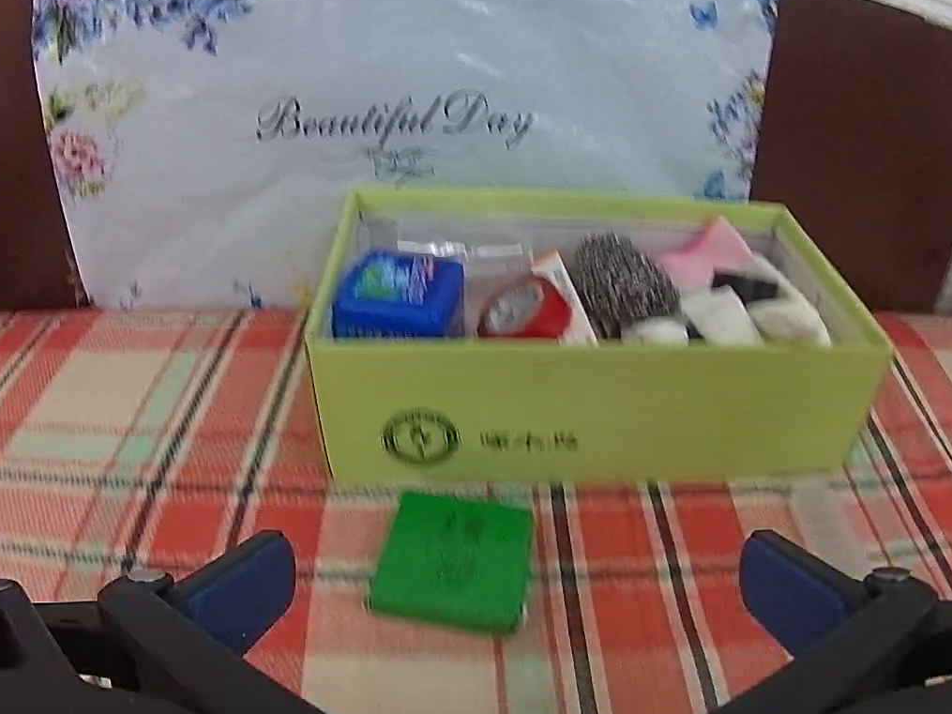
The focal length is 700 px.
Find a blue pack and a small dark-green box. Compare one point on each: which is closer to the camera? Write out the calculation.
Blue pack: pixel (392, 292), depth ≈ 32.6 cm
Small dark-green box: pixel (455, 562), depth ≈ 28.1 cm
Depths: 28.1 < 32.6
Closer: small dark-green box
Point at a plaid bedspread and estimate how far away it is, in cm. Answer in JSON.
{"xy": [64, 452], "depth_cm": 33.2}
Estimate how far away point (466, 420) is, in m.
0.32
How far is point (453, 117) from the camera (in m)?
0.41
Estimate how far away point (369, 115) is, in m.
0.41
